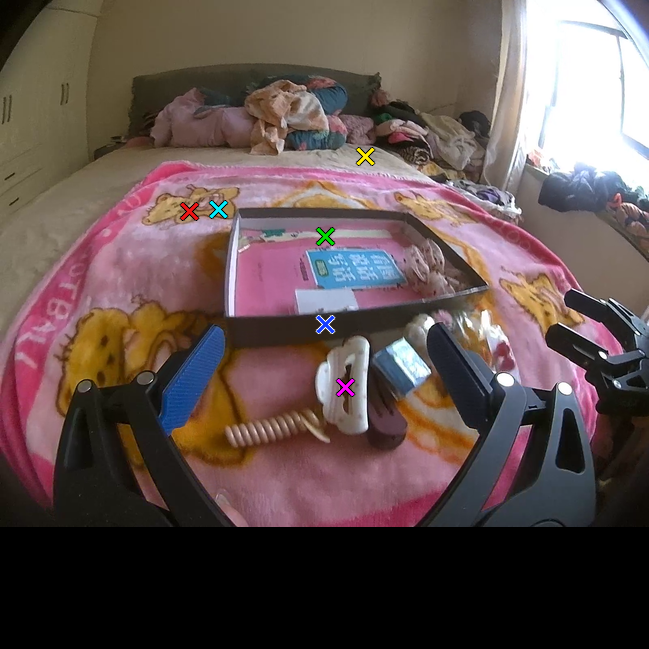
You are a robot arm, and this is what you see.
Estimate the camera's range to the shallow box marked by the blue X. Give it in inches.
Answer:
8.3 inches.
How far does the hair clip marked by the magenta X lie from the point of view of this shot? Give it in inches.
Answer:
6.8 inches.
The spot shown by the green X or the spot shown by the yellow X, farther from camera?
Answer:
The spot shown by the yellow X.
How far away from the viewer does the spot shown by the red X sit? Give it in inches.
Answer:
16.8 inches.
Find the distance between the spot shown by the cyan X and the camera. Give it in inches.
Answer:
17.2 inches.
